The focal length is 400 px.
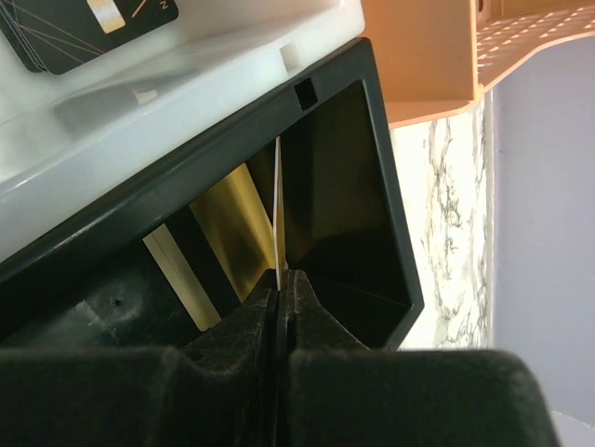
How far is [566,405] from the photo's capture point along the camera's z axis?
1.789 ft

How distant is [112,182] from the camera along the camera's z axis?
0.246ft

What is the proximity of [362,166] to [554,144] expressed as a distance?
0.38 meters

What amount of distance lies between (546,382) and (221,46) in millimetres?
633

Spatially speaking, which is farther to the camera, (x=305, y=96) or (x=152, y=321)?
(x=152, y=321)

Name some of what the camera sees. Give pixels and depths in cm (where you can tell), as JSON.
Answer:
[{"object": "thin credit card", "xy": [277, 209]}, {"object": "dark card", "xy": [83, 22], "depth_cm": 13.0}]

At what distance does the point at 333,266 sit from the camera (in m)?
0.19

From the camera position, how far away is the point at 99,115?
8.6cm

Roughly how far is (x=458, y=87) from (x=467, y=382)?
16.1cm

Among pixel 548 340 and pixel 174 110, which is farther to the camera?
pixel 548 340

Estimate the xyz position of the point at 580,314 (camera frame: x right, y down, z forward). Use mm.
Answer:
(344, 110, 479)

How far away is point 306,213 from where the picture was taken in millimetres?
178

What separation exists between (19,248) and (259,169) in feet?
0.40

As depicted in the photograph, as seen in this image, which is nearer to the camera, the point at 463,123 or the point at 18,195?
the point at 18,195

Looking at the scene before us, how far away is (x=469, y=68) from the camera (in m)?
0.16

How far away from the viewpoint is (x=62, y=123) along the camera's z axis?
0.309 feet

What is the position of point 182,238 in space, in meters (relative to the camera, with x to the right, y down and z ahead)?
(-0.048, 0.006, 0.168)

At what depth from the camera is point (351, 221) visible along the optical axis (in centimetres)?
16.5
